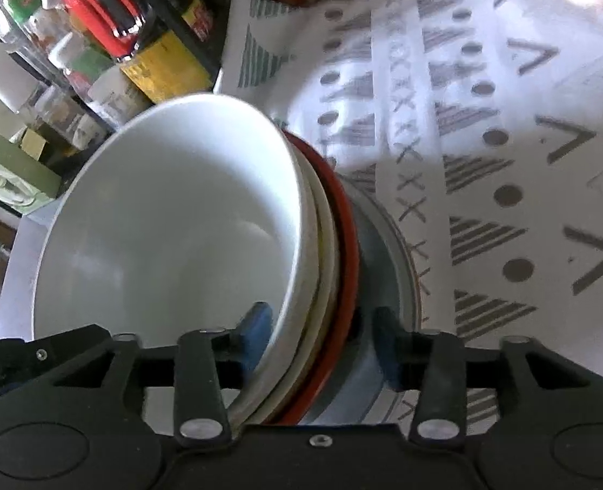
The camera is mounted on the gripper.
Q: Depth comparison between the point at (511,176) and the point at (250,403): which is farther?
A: the point at (511,176)
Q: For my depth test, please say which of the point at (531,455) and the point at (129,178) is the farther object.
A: the point at (129,178)
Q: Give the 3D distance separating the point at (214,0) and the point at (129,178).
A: 28.0 centimetres
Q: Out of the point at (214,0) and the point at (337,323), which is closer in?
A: the point at (337,323)
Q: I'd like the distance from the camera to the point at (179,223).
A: 19.7 centimetres
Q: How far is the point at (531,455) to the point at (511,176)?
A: 21.3 centimetres
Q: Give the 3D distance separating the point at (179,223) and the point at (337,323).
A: 11.1 centimetres
